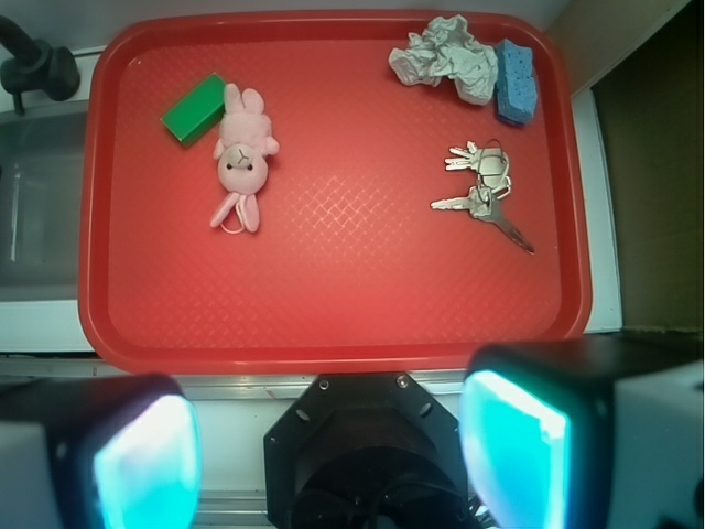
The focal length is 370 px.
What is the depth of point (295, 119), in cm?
31.5
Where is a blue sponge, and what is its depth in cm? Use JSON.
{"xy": [516, 82], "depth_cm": 30.4}
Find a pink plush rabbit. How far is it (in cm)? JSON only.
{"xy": [245, 154], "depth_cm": 28.6}
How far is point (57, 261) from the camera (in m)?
0.309
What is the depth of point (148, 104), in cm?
31.5
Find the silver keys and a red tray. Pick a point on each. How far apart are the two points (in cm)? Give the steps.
Silver keys: pixel (485, 190), depth ≈ 31.0 cm
Red tray: pixel (332, 321), depth ≈ 29.9 cm
Offset across the image ≈ 17.2 cm
Depth offset = 31.0 - 29.9 = 1.1 cm
Total distance = √(offset across the image² + depth offset²) = √(17.2² + 1.1²) = 17.2 cm
